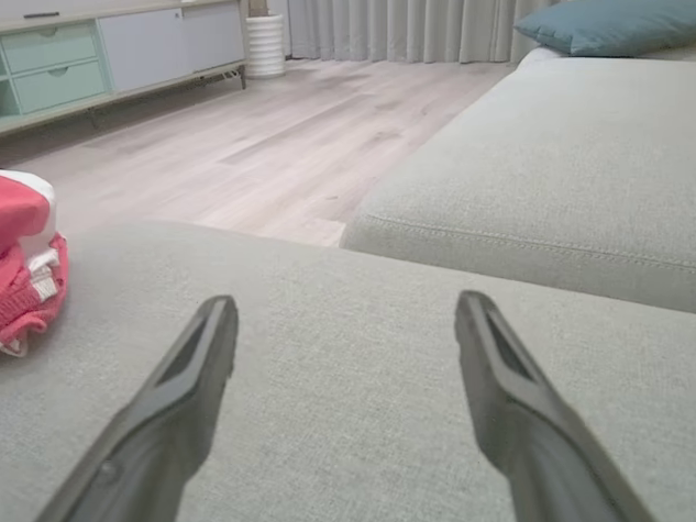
For my depth test, please say which of the point at (85, 185) and the point at (677, 280) is the farther object.
The point at (85, 185).
What's the z-distance of the point at (607, 363) from the camera (m)? No need to be exact.
Roughly 0.3m.
How far into the scene is the point at (205, 200), counting from the camera (m)? No need to be exact.
Roughly 1.6m.
i need the depth for the point at (439, 78)
Use m. No need to be exact.
Roughly 3.2m.
So which is further, the point at (92, 8) or the point at (235, 280)?
The point at (92, 8).
